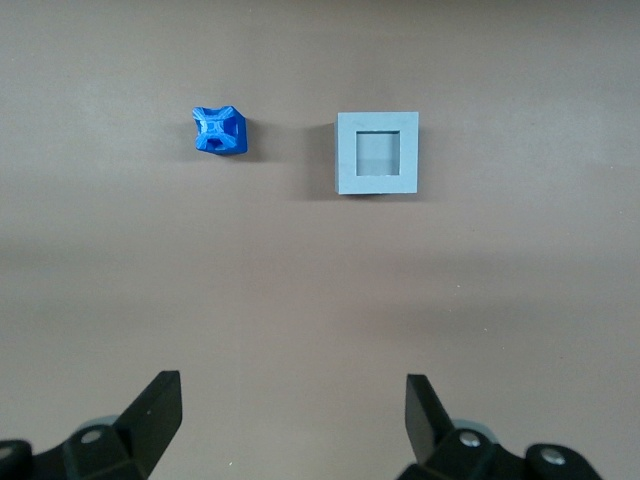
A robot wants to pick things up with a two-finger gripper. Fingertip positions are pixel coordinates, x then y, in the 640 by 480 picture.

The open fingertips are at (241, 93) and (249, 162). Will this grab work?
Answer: No

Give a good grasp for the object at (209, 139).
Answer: [[207, 97], [229, 163]]

